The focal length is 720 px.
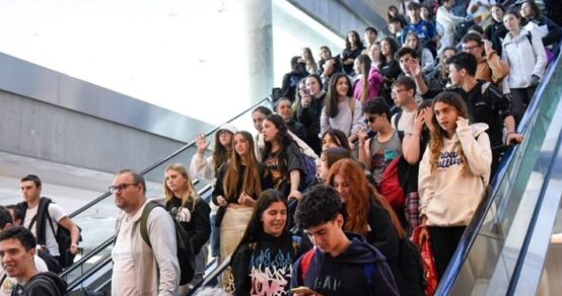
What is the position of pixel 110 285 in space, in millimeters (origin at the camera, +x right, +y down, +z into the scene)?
(-1297, 1043, 5434)

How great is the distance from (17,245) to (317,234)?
1.72 meters

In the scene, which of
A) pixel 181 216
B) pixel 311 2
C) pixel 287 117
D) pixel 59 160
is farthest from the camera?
pixel 311 2

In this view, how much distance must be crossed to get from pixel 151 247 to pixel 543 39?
249 inches

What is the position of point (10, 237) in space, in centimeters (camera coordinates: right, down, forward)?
(-142, 47, 375)

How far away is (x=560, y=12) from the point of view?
10091mm

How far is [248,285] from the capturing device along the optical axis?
147 inches

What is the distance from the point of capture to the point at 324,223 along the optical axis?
2.92 m

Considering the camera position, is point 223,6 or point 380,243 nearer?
point 380,243

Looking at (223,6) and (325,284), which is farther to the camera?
(223,6)

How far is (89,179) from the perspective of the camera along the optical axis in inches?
470

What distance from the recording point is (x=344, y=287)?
2885 millimetres

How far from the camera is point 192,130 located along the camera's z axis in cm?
1292

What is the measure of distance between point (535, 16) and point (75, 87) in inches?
257

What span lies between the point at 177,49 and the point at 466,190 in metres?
9.89

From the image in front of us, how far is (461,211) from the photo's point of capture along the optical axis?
4297mm

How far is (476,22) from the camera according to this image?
489 inches

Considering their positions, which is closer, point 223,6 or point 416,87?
point 416,87

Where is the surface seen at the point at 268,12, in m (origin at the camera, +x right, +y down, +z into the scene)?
(-0.27, -2.82, 15.08)

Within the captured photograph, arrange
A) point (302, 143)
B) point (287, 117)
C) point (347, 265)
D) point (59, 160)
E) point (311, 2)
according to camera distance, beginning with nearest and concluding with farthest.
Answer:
point (347, 265) < point (302, 143) < point (287, 117) < point (59, 160) < point (311, 2)

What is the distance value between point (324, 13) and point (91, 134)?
822 cm

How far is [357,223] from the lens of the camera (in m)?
3.51

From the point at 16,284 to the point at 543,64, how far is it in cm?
607
